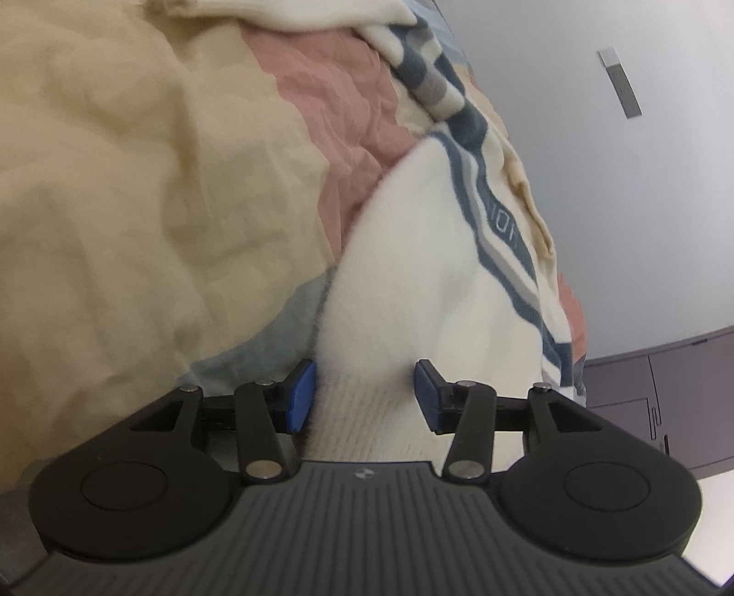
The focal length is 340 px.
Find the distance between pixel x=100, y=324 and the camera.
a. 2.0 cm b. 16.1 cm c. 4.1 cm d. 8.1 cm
d

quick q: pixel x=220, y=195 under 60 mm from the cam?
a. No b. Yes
a

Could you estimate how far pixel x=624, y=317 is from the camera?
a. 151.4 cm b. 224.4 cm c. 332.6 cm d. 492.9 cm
a

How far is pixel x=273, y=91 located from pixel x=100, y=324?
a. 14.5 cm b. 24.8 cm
a

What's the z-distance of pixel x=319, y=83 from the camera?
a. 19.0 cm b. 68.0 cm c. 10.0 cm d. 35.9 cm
a

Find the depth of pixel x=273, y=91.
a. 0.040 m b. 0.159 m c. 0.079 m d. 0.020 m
b

